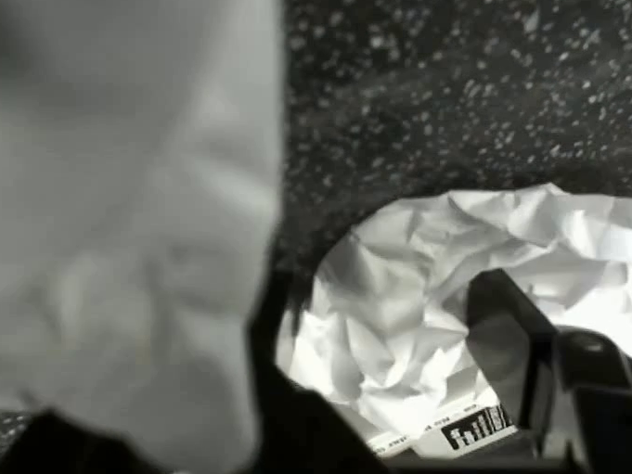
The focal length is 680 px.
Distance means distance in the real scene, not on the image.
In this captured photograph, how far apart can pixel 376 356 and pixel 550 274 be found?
50mm

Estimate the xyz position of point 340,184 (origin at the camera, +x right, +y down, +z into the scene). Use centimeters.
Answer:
(0.5, -1.2, 14.9)

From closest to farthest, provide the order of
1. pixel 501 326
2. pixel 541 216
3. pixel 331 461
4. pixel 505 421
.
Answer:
pixel 331 461 < pixel 501 326 < pixel 541 216 < pixel 505 421

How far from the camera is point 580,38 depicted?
0.458 feet

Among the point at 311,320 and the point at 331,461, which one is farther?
the point at 311,320

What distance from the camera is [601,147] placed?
17.8 cm

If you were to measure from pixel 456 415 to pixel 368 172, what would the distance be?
0.428 ft

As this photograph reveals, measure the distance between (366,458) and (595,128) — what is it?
0.115 meters

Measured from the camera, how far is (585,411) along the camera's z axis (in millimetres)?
101

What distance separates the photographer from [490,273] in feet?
0.535

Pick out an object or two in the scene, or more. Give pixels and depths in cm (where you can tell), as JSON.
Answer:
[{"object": "crumpled paper", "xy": [393, 265], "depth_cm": 17.0}, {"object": "large blurred paper", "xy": [77, 172]}]

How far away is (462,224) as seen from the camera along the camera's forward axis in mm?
171

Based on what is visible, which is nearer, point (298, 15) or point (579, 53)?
point (298, 15)

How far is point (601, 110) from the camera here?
164 mm

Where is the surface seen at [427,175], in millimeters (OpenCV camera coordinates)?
(25, -14, 159)

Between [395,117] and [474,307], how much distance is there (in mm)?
55

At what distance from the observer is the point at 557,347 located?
0.129 metres

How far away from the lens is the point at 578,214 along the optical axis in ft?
0.580
